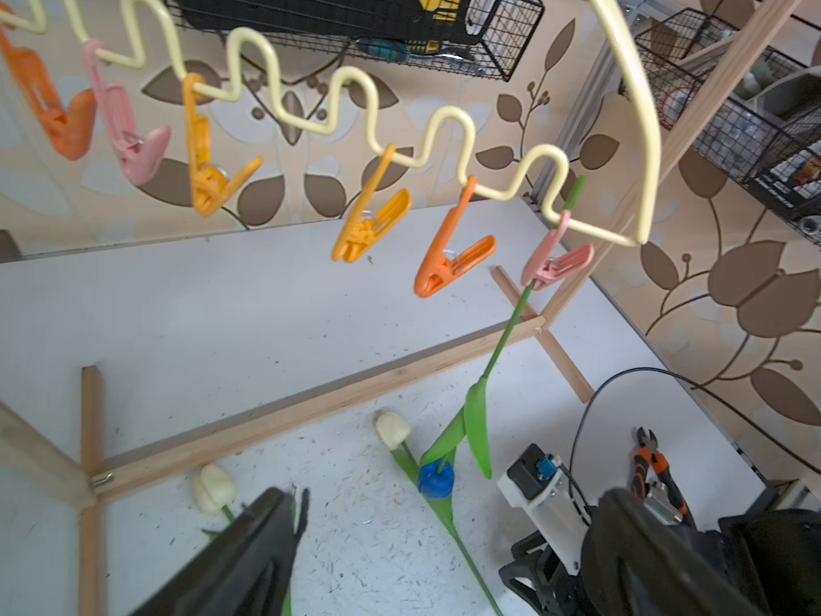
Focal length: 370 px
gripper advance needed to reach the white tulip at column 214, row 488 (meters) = 0.192
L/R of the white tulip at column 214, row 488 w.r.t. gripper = left
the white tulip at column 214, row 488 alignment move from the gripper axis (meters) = left by 0.241, down by 0.245
